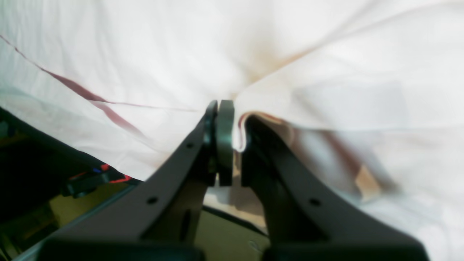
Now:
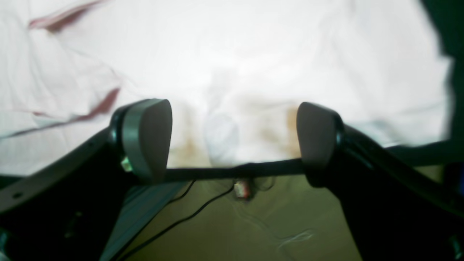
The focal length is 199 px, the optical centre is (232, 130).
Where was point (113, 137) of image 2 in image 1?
on the gripper
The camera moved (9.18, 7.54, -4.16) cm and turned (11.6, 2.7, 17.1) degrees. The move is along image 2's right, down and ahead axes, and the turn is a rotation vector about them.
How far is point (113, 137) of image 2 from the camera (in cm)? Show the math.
In image 1: it moves with the camera, so can't triangulate
Depth by eye ≈ 6.7 cm
